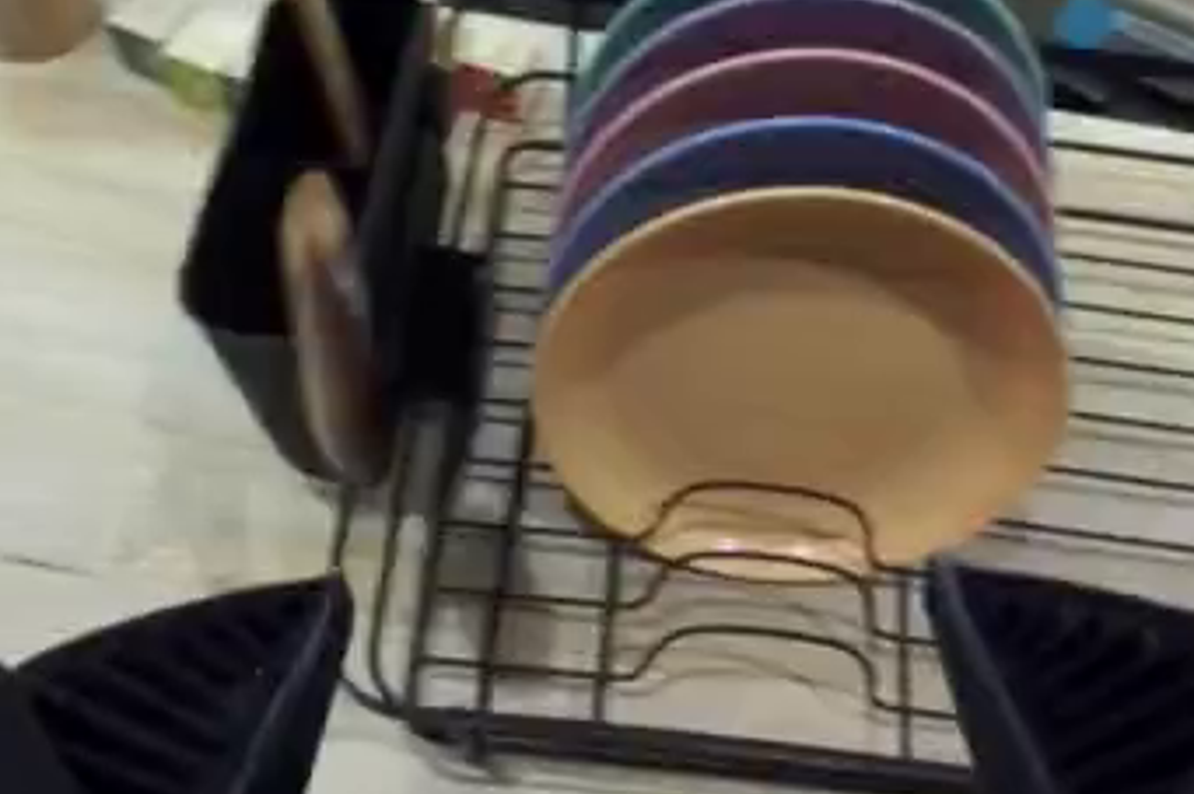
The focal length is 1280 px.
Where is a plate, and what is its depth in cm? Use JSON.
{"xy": [796, 351], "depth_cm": 42.9}
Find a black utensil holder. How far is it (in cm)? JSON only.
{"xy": [281, 145], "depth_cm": 45.2}
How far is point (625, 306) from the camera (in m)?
0.42
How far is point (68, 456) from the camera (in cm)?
49.9
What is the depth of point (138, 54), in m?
0.58
